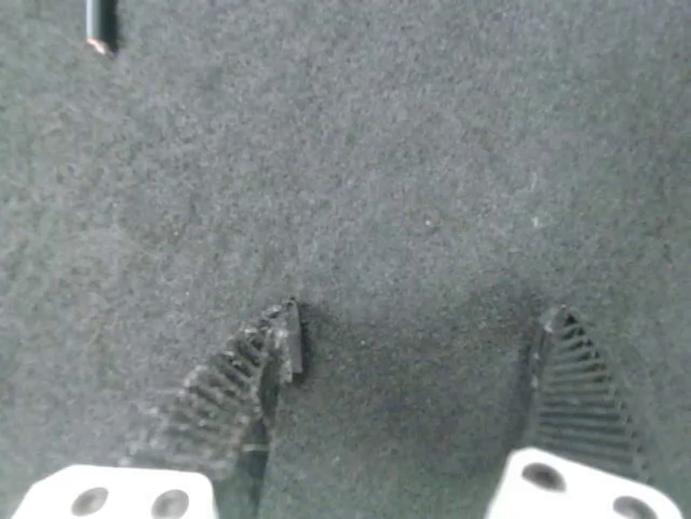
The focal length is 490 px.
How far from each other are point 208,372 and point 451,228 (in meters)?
0.067

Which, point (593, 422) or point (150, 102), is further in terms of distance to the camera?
point (150, 102)

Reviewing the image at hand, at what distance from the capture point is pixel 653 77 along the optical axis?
0.117 m

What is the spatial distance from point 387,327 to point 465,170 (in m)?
0.044

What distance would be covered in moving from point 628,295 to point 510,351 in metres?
0.034

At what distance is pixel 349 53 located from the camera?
0.114 meters

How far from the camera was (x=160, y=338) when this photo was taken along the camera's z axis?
0.412ft

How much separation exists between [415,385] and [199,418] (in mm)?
60

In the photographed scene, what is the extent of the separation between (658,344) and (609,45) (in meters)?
0.077

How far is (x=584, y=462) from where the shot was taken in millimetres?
83

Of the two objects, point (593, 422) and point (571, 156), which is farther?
point (571, 156)

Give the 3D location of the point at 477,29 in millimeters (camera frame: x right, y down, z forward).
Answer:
(32, -52, 114)

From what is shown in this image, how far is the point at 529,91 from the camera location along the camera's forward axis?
116 mm

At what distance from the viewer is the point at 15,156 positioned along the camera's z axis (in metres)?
0.114

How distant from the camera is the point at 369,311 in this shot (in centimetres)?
12.7

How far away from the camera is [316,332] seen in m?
0.127

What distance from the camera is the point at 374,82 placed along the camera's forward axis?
0.115m

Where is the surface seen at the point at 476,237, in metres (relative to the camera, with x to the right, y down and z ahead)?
(0.035, -0.004, 0.125)

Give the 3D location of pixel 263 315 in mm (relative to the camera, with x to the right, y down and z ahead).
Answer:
(-19, 15, 122)

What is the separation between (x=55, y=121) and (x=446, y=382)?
0.377 ft

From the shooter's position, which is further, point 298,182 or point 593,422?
point 298,182
